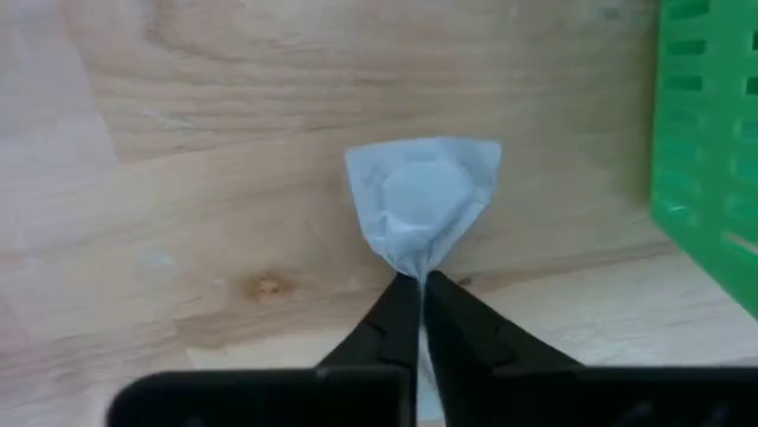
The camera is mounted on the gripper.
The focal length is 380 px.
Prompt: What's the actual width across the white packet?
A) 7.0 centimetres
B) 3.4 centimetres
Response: B

